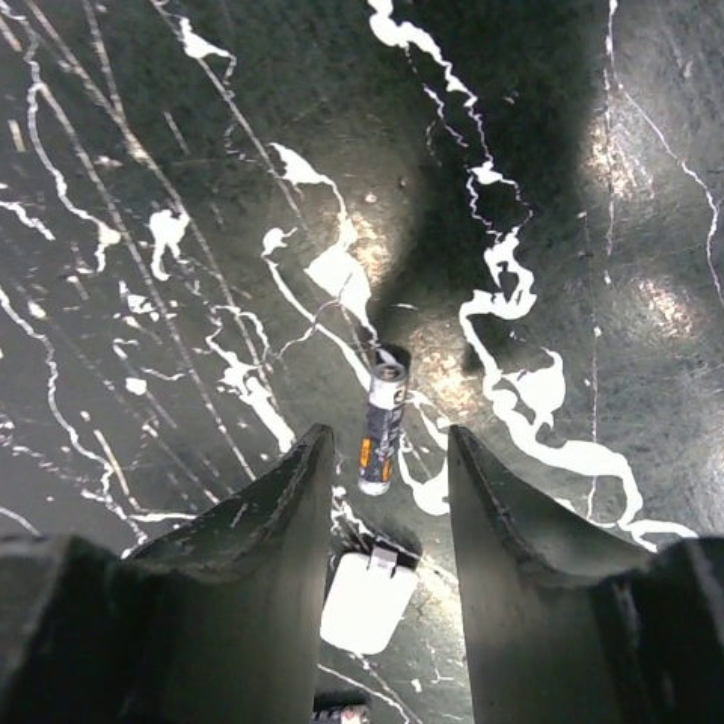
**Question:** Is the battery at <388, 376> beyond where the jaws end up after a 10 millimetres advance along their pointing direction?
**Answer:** Yes.

